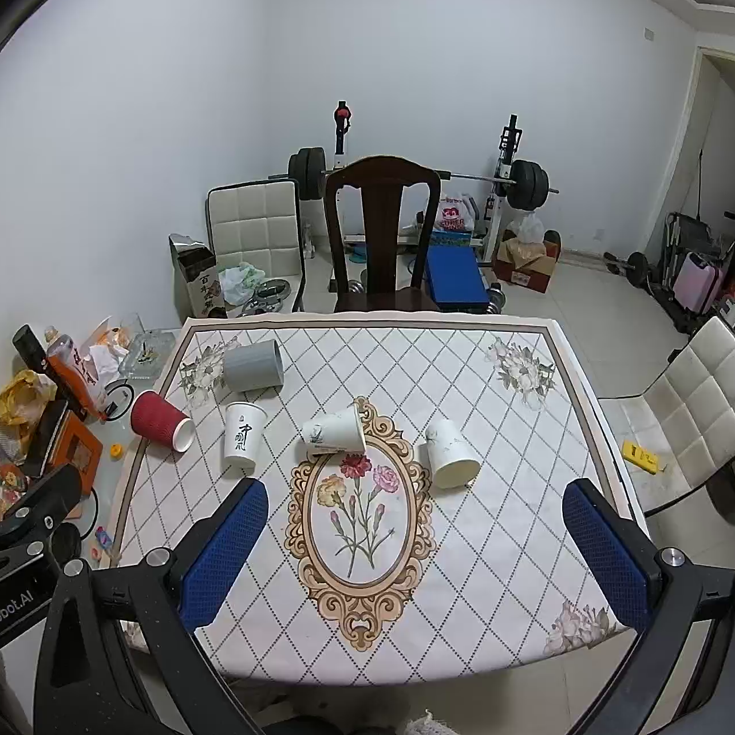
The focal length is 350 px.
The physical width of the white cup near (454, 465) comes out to 6.2 centimeters.
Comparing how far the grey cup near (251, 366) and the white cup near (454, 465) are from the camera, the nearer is the white cup.
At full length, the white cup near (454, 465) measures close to 10.5 centimeters.
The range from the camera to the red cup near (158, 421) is 47.2 centimeters.
